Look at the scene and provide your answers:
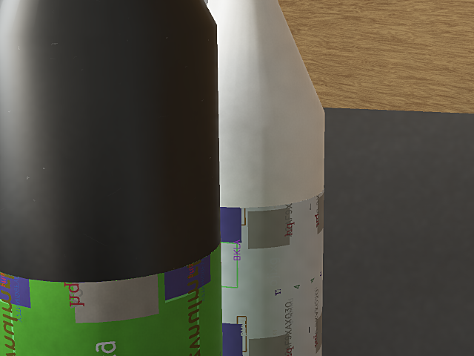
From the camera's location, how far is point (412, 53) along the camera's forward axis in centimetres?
334.4

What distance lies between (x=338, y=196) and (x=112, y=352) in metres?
0.710

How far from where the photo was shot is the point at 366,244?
2.629 ft

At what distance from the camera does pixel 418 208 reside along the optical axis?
91.8cm

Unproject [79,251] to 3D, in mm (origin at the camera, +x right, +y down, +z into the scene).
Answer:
(-50, 23, 269)

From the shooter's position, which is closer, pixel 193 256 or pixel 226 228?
pixel 193 256

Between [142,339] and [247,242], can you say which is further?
[247,242]

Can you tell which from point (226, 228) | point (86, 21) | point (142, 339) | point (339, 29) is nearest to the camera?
point (86, 21)

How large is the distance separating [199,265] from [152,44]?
0.255 feet

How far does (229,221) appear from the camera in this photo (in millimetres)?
376

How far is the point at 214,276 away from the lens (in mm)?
303

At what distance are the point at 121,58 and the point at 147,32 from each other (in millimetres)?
11

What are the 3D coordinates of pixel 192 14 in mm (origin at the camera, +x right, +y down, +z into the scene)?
(-14, -53, 276)

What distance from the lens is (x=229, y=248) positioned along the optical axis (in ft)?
1.244

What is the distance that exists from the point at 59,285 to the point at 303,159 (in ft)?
0.472

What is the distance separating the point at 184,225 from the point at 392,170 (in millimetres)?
838

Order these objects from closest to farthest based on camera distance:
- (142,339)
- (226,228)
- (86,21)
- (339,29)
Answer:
(86,21), (142,339), (226,228), (339,29)

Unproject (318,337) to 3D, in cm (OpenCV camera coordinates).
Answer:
(3.9, 7.7, 41.3)

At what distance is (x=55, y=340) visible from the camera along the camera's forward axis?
0.910ft

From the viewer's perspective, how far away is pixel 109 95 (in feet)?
0.850

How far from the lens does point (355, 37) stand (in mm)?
3624

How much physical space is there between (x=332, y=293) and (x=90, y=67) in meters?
0.459

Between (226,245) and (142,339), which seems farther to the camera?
(226,245)
